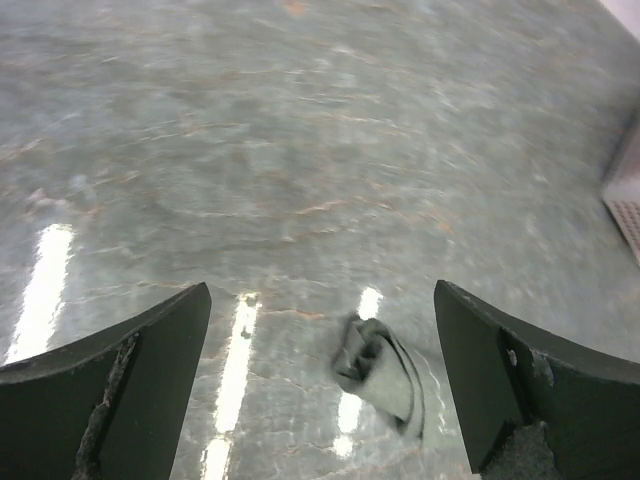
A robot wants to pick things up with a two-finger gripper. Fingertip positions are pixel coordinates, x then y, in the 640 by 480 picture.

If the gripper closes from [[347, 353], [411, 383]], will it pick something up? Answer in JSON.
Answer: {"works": false, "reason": "finger_hits_object"}

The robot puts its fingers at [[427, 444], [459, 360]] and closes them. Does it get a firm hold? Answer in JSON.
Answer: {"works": false, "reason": "off_balance"}

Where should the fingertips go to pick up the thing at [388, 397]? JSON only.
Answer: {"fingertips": [[387, 429], [432, 348]]}

